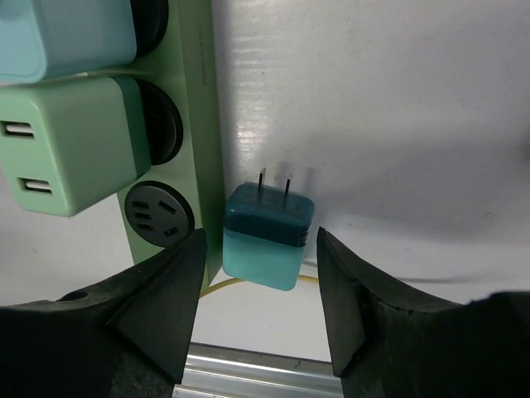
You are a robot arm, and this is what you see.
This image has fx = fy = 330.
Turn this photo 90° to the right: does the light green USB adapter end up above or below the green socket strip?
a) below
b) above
b
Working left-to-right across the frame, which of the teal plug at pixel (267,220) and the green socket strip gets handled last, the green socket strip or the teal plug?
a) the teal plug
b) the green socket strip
a
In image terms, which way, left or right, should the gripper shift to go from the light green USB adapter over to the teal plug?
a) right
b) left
a
